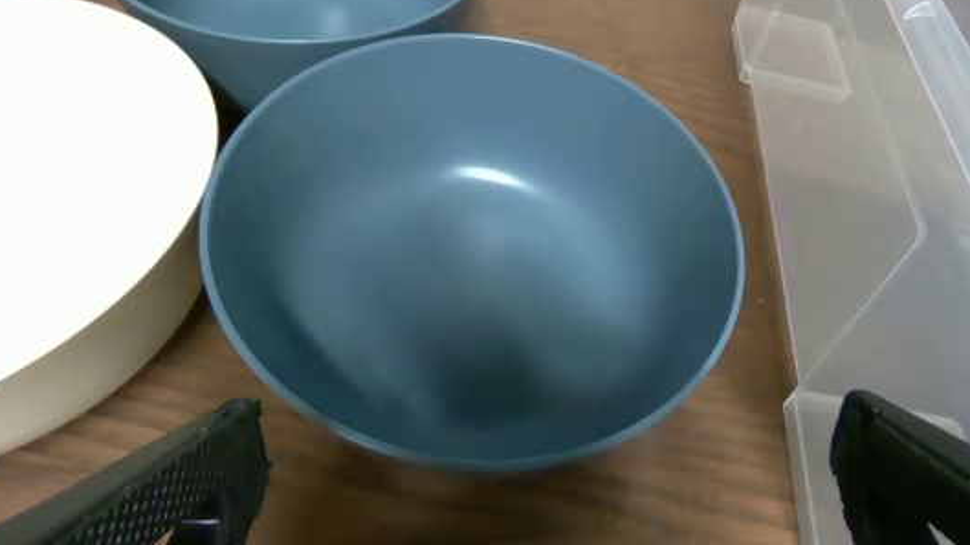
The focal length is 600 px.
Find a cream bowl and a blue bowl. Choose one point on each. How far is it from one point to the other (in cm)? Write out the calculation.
Cream bowl: pixel (39, 197), depth ≈ 23.4 cm
Blue bowl: pixel (470, 243), depth ≈ 25.4 cm
Offset in the image plane ≈ 17.1 cm
Depth offset = 25.4 − 23.4 = 2.0 cm
Distance = √(offset in the image plane² + depth offset²) = √(17.1² + 2.0²) = 17.2 cm
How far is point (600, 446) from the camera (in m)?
0.141
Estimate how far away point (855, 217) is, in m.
0.197
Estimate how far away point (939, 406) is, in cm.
14.1
